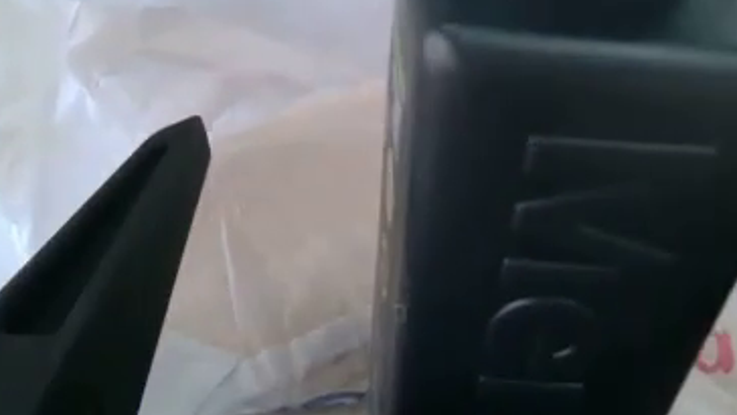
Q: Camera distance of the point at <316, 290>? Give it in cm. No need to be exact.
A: 18 centimeters
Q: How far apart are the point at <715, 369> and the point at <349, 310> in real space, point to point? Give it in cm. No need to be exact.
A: 9 centimeters
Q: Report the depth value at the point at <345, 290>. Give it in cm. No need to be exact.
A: 18 centimeters
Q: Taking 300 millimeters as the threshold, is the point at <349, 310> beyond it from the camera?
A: no
